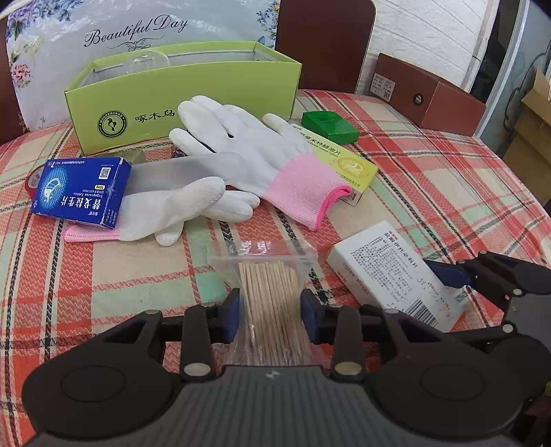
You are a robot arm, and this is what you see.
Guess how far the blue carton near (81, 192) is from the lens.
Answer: 6.4 inches
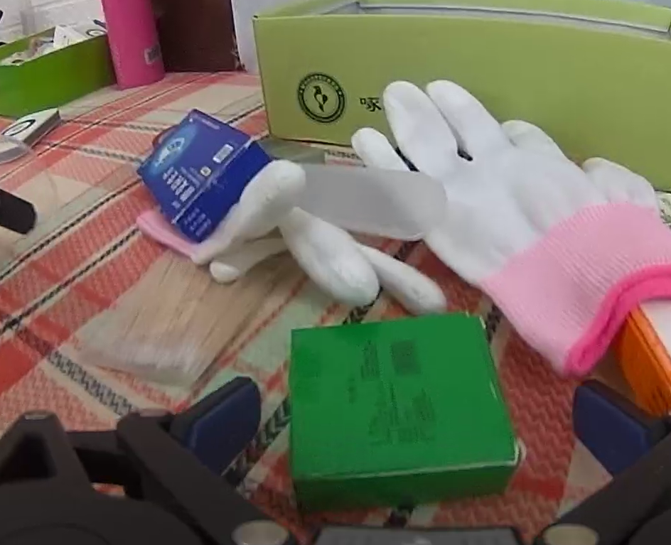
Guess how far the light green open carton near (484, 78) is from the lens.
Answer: 10.6 inches
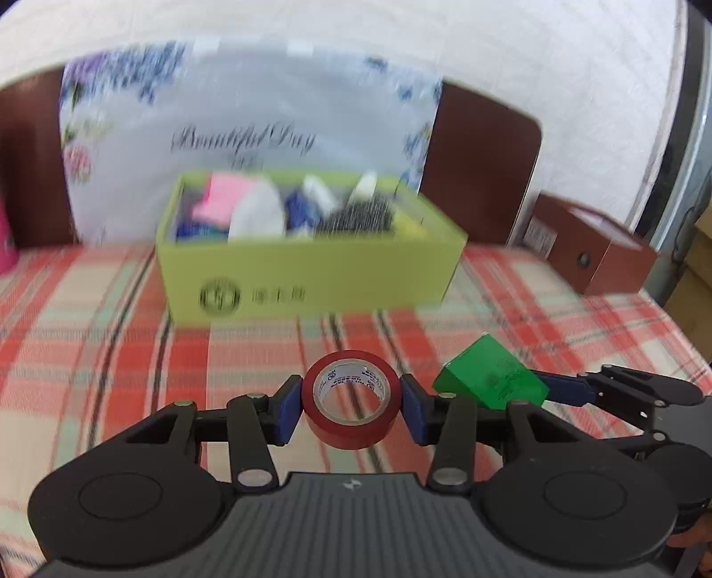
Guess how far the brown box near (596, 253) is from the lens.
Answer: 16.1 inches
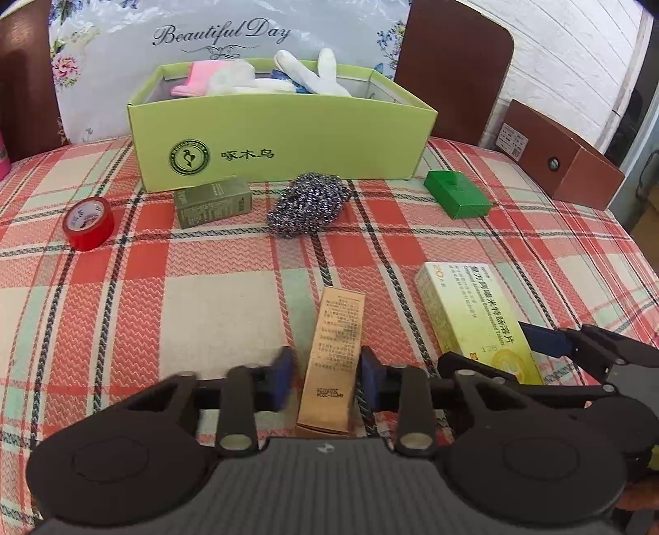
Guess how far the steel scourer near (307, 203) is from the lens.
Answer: 8.2 inches
